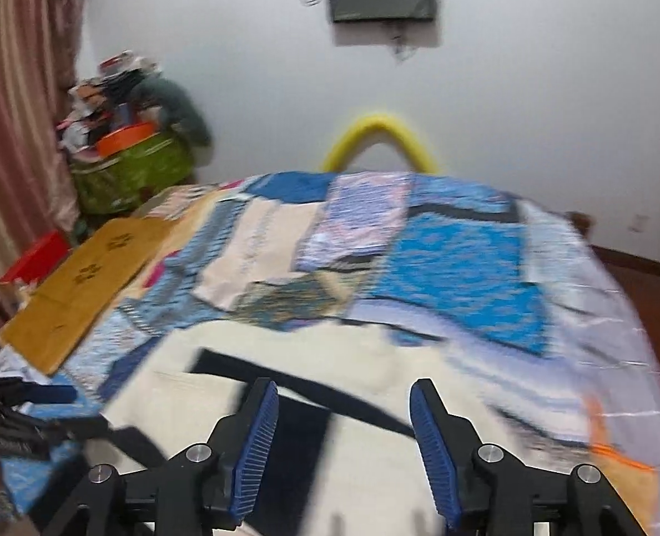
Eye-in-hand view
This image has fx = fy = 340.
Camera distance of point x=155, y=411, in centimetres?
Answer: 28.2
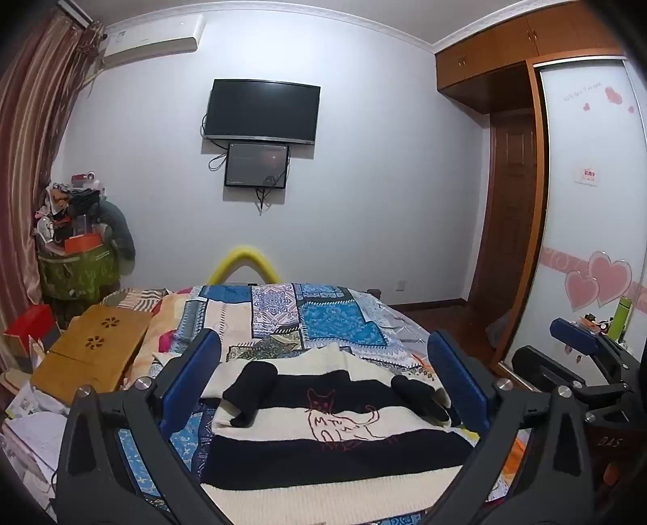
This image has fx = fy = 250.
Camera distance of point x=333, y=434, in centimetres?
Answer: 31.7
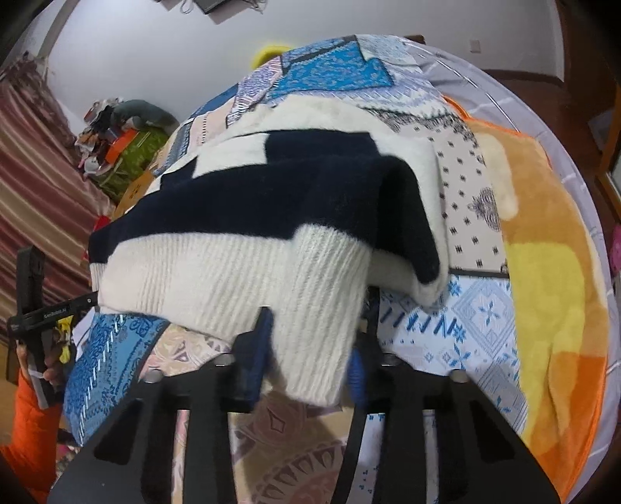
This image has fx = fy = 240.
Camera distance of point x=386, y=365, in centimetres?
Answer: 7.4
